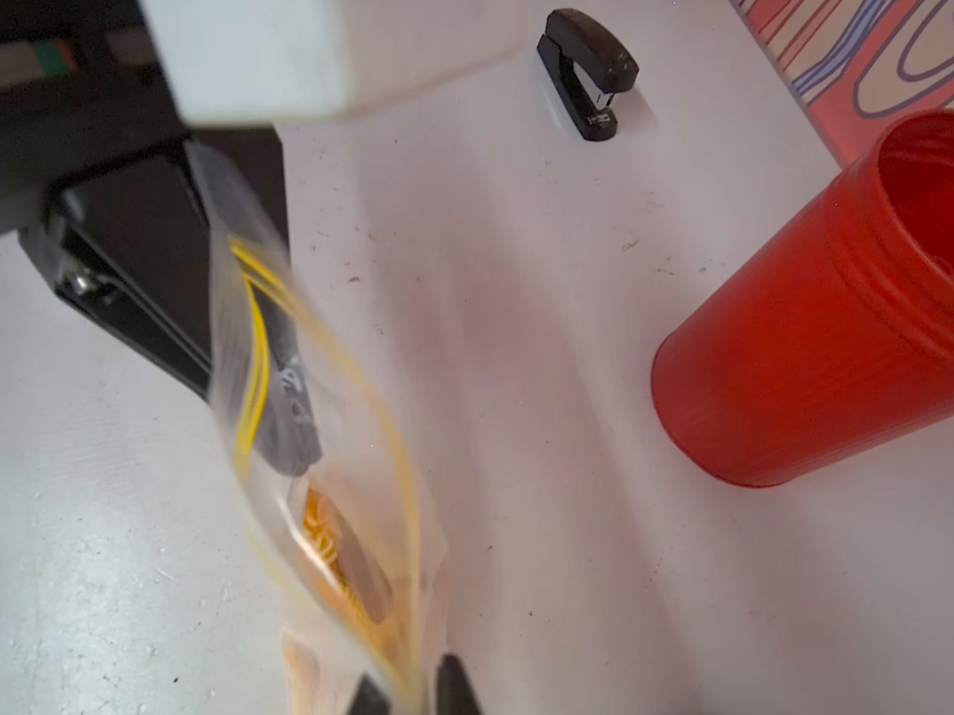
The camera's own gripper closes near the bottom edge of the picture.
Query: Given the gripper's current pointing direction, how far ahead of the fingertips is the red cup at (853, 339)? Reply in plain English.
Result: 5.0 in more.
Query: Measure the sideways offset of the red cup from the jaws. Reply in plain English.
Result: Estimate: 6.7 in to the right.
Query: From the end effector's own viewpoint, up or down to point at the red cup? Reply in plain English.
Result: Head up to aim at the red cup.
